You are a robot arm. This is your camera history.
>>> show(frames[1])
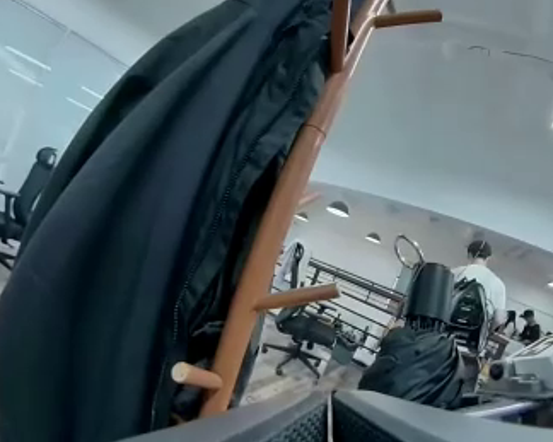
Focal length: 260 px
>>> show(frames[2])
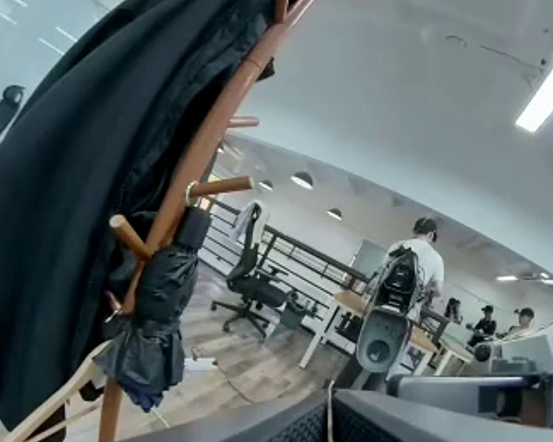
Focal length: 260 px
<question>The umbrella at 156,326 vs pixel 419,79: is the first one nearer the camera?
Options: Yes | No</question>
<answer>Yes</answer>
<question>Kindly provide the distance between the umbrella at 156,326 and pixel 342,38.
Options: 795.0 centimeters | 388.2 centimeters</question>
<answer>388.2 centimeters</answer>
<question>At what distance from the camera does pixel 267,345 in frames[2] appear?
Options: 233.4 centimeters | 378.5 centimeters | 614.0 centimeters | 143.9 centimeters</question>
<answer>233.4 centimeters</answer>
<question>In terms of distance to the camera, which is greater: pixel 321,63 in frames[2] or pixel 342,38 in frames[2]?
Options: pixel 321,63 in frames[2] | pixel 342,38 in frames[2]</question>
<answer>pixel 321,63 in frames[2]</answer>
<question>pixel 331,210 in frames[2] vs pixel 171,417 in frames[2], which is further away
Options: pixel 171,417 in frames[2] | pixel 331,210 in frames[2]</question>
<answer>pixel 331,210 in frames[2]</answer>
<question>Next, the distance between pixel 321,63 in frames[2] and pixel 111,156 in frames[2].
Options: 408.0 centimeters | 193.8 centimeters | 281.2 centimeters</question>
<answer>408.0 centimeters</answer>
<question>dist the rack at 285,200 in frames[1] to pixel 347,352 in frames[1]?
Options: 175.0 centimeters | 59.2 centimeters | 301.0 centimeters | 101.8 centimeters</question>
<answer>301.0 centimeters</answer>
